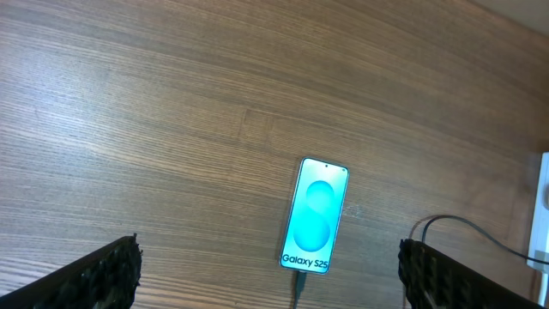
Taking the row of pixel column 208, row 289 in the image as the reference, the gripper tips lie above it.
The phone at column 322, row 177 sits 0.288 metres from the gripper's fingertips.
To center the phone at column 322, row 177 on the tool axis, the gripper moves 0.065 metres right and 0.120 metres down.
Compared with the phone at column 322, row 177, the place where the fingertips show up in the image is lower.
